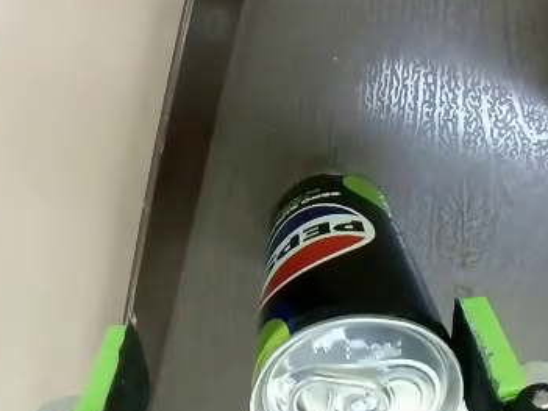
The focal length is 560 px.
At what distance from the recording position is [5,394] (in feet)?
0.94

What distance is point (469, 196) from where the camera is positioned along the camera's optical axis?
23.6cm

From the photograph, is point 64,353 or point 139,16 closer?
point 139,16

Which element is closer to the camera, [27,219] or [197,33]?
[197,33]

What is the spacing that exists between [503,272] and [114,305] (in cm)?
18.6

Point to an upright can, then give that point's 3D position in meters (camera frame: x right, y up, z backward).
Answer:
(333, 289), at (0.014, -0.020, -0.134)

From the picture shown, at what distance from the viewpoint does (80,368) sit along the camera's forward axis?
278 mm

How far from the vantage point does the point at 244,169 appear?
234 mm

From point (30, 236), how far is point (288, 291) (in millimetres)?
161

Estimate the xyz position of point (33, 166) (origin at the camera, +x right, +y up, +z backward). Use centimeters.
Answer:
(-10.8, 1.7, -23.7)

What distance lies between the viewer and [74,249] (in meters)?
0.25

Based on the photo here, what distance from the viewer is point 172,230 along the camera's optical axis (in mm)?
240

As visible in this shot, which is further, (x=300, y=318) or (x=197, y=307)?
(x=197, y=307)

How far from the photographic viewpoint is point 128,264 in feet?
0.83

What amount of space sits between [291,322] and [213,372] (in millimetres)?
159

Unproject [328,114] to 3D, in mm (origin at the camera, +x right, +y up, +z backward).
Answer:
(22, 36, -225)

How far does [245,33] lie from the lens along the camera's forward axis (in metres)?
0.21

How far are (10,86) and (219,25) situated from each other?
9.8cm
